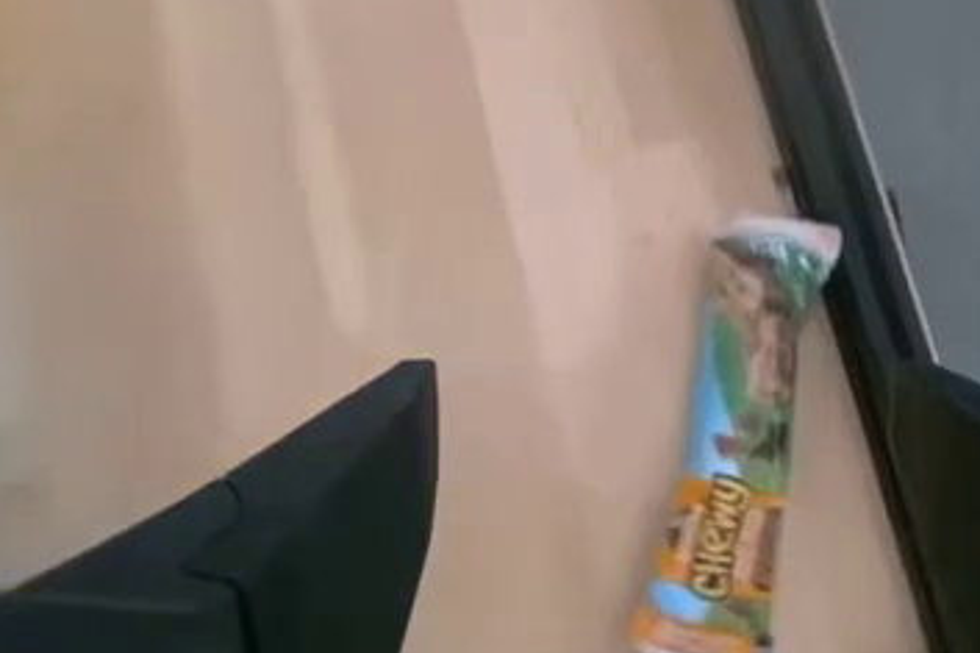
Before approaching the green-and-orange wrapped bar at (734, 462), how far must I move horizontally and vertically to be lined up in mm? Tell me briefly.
Adjust 38 millimeters right and 93 millimeters down.
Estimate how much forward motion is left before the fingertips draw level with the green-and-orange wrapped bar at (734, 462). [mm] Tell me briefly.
About 130 millimeters along the axis.
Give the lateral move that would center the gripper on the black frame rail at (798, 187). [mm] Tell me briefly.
From here, 69 millimeters right.
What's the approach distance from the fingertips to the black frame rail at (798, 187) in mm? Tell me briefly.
I'd say 206 millimeters.
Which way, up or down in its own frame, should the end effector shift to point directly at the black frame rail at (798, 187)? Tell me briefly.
Move the gripper down.
